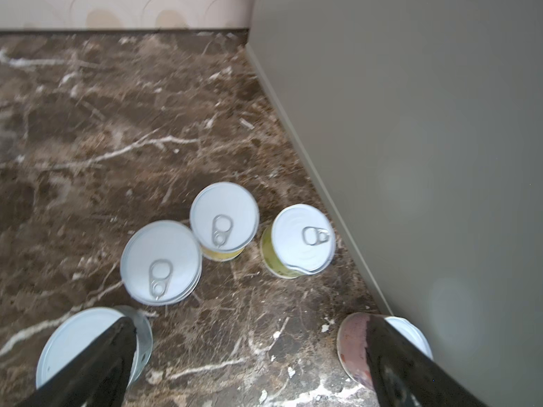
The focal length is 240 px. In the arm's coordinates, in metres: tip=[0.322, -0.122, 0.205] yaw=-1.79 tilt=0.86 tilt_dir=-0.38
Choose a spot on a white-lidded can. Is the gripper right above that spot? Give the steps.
White-lidded can: pixel (224, 209)
Going straight down, the gripper lands at: (218, 309)
Error right in the picture ≈ 0.000 m
Error up in the picture ≈ 0.097 m
Picture right, in the arm's axes = (cos(yaw), sin(yaw)) = (cos(-1.79), sin(-1.79)) = (-0.217, -0.976)
Picture up, in the arm's axes = (-sin(yaw), cos(yaw)) = (0.976, -0.217)
Move = error right * picture right + error up * picture up = 0.000 * (-0.217, -0.976) + 0.097 * (0.976, -0.217) = (0.095, -0.021) m
Target = tip + move = (0.322, -0.122) + (0.095, -0.021) = (0.417, -0.143) m
Distance to move = sqrt(0.095^2 + (-0.021)^2) = 0.097 m
Lined up (within 0.02 m)? 0.097 >= 0.02, so no
